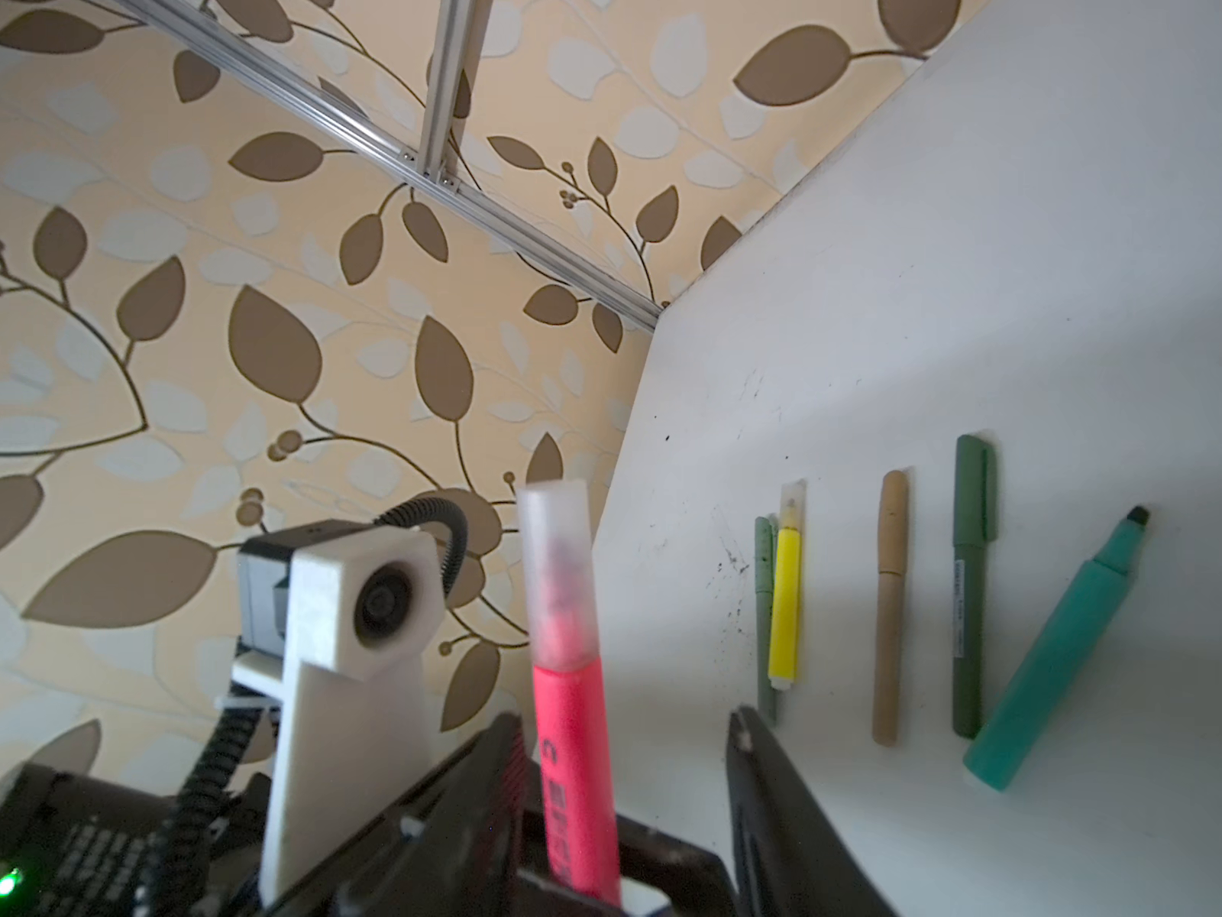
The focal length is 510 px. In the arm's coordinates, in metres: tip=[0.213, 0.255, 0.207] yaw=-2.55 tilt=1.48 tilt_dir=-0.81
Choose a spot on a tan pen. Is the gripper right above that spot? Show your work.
Tan pen: at (887, 627)
Spot straight below the gripper: (1207, 910)
Error right in the picture: about -0.055 m
Error up in the picture: about 0.123 m
Picture right, in the arm's axes = (cos(yaw), sin(yaw)) = (cos(-2.55), sin(-2.55)) = (-0.830, -0.558)
Picture up, in the arm's axes = (-sin(yaw), cos(yaw)) = (0.558, -0.830)
Move = error right * picture right + error up * picture up = -0.055 * (-0.830, -0.558) + 0.123 * (0.558, -0.830) = (0.114, -0.071) m
Target = tip + move = (0.213, 0.255) + (0.114, -0.071) = (0.327, 0.184) m
Distance to move = sqrt(0.114^2 + (-0.071)^2) = 0.134 m
Lined up (within 0.02 m)? 0.134 >= 0.02, so no
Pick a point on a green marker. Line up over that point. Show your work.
Green marker: at (1057, 650)
Spot straight below the gripper: (1207, 910)
Error right in the picture: about 0.009 m (measured parallel to the ground, though from here the point appears left of the landing spot)
Error up in the picture: about 0.075 m
Picture right, in the arm's axes = (cos(yaw), sin(yaw)) = (cos(-2.55), sin(-2.55)) = (-0.830, -0.558)
Picture up, in the arm's axes = (-sin(yaw), cos(yaw)) = (0.558, -0.830)
Move = error right * picture right + error up * picture up = 0.009 * (-0.830, -0.558) + 0.075 * (0.558, -0.830) = (0.034, -0.067) m
Target = tip + move = (0.213, 0.255) + (0.034, -0.067) = (0.247, 0.188) m
Distance to move = sqrt(0.034^2 + (-0.067)^2) = 0.075 m
Lined up before the move (within 0.02 m)? 0.075 >= 0.02, so no
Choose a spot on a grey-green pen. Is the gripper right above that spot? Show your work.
Grey-green pen: at (763, 604)
Spot straight below the gripper: (1207, 910)
Error right in the picture: about -0.129 m
Error up in the picture: about 0.181 m
Picture right, in the arm's axes = (cos(yaw), sin(yaw)) = (cos(-2.55), sin(-2.55)) = (-0.830, -0.558)
Picture up, in the arm's axes = (-sin(yaw), cos(yaw)) = (0.558, -0.830)
Move = error right * picture right + error up * picture up = -0.129 * (-0.830, -0.558) + 0.181 * (0.558, -0.830) = (0.208, -0.078) m
Target = tip + move = (0.213, 0.255) + (0.208, -0.078) = (0.421, 0.177) m
Distance to move = sqrt(0.208^2 + (-0.078)^2) = 0.222 m
Lined up (within 0.02 m)? 0.222 >= 0.02, so no
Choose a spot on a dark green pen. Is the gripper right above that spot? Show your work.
Dark green pen: at (971, 594)
Spot straight below the gripper: (1207, 910)
Error right in the picture: about -0.009 m
Error up in the picture: about 0.112 m
Picture right, in the arm's axes = (cos(yaw), sin(yaw)) = (cos(-2.55), sin(-2.55)) = (-0.830, -0.558)
Picture up, in the arm's axes = (-sin(yaw), cos(yaw)) = (0.558, -0.830)
Move = error right * picture right + error up * picture up = -0.009 * (-0.830, -0.558) + 0.112 * (0.558, -0.830) = (0.070, -0.088) m
Target = tip + move = (0.213, 0.255) + (0.070, -0.088) = (0.283, 0.167) m
Distance to move = sqrt(0.070^2 + (-0.088)^2) = 0.112 m
Lined up (within 0.02 m)? 0.112 >= 0.02, so no
